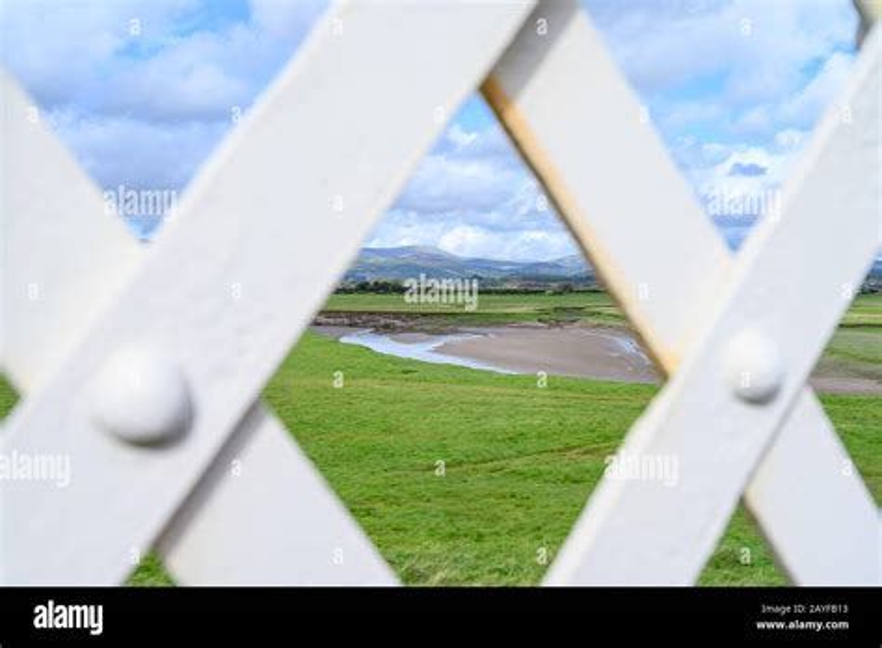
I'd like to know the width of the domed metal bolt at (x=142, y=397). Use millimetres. 34 mm
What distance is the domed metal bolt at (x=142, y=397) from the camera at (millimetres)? 495 mm
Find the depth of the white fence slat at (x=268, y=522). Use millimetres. 530 mm
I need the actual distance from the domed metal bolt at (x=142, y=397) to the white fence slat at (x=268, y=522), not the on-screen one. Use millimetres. 68 mm
